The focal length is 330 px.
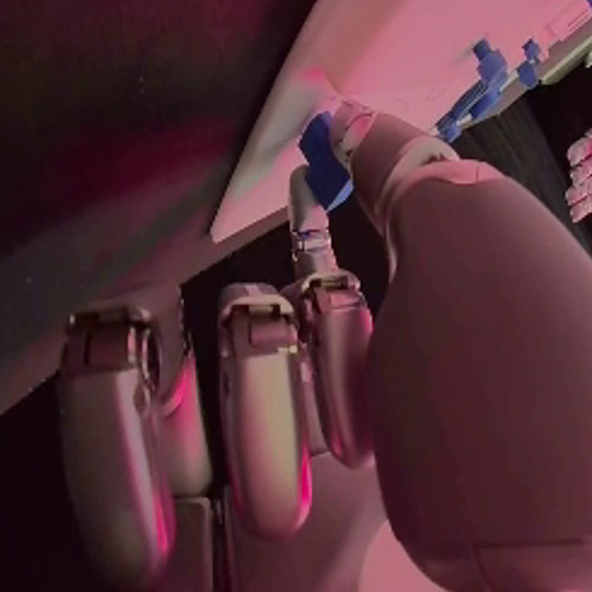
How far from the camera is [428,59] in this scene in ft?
0.291

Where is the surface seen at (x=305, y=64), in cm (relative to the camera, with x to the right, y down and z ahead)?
(0.0, -5.1, 8.1)

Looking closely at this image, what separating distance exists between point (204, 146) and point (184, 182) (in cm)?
1.6

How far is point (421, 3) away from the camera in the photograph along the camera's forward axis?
0.194ft

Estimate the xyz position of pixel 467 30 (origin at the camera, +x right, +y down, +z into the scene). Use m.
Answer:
(0.054, -0.072, 0.083)

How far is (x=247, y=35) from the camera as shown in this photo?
72mm

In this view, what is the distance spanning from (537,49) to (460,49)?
163mm

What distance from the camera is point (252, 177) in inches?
5.15

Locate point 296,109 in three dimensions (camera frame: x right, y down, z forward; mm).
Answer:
(-2, -49, 102)

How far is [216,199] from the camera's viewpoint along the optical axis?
0.143 metres

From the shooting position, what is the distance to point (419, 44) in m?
0.077

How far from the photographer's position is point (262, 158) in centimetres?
12.0

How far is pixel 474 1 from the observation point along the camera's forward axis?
0.221 feet

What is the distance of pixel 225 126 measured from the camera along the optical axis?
0.101 meters
